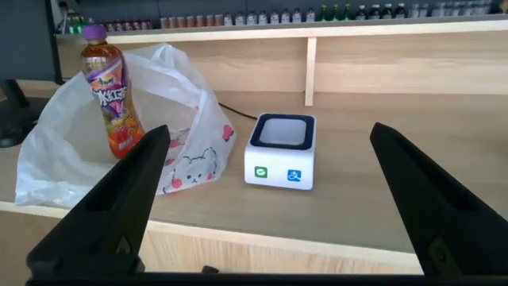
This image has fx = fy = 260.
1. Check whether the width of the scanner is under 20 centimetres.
Yes
